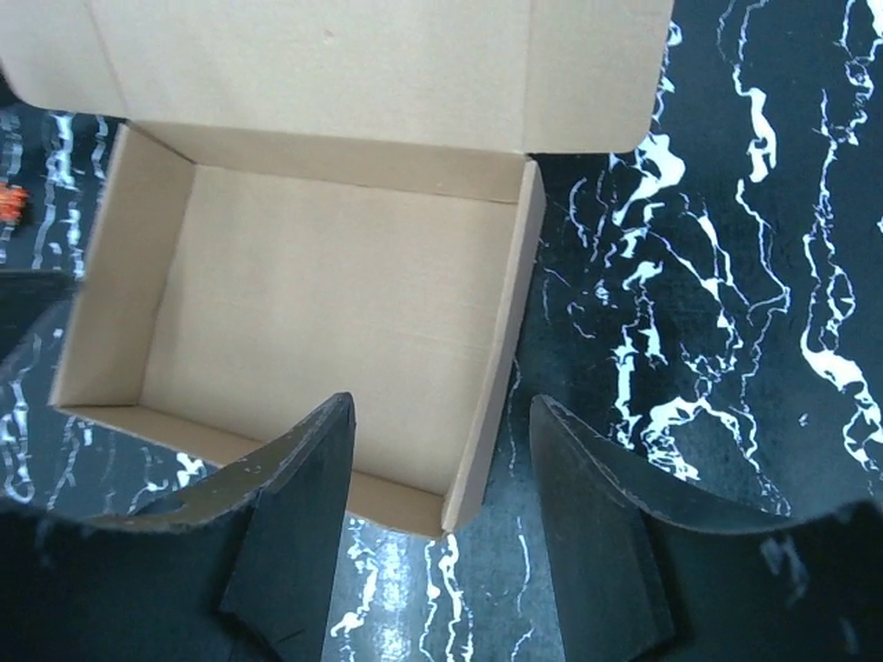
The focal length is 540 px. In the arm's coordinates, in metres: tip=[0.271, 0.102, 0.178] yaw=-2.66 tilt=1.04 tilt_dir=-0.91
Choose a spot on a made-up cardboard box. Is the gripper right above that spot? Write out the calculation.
Made-up cardboard box: at (318, 231)
Spot straight below the gripper: (529, 410)
Error right in the picture ≈ -0.133 m
Error up in the picture ≈ 0.118 m
Picture right, in the arm's axes = (cos(yaw), sin(yaw)) = (cos(-2.66), sin(-2.66)) = (-0.886, -0.463)
Picture up, in the arm's axes = (-sin(yaw), cos(yaw)) = (0.463, -0.886)
Move = error right × picture right + error up × picture up = -0.133 × (-0.886, -0.463) + 0.118 × (0.463, -0.886) = (0.172, -0.043) m
Goal = tip + move = (0.271, 0.102) + (0.172, -0.043) = (0.443, 0.059) m
Distance to move = √(0.172² + (-0.043)²) = 0.177 m
Lined up (within 0.02 m)? 0.177 ≥ 0.02, so no
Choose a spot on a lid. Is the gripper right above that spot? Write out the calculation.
Lid: at (489, 75)
Spot straight below the gripper: (529, 410)
Error right in the picture ≈ 0.000 m
Error up in the picture ≈ 0.148 m
Picture right, in the arm's axes = (cos(yaw), sin(yaw)) = (cos(-2.66), sin(-2.66)) = (-0.886, -0.463)
Picture up, in the arm's axes = (-sin(yaw), cos(yaw)) = (0.463, -0.886)
Move = error right × picture right + error up × picture up = 0.000 × (-0.886, -0.463) + 0.148 × (0.463, -0.886) = (0.069, -0.131) m
Goal = tip + move = (0.271, 0.102) + (0.069, -0.131) = (0.340, -0.029) m
Distance to move = √(0.069² + (-0.131)²) = 0.148 m
Lined up (within 0.02 m)? 0.148 ≥ 0.02, so no
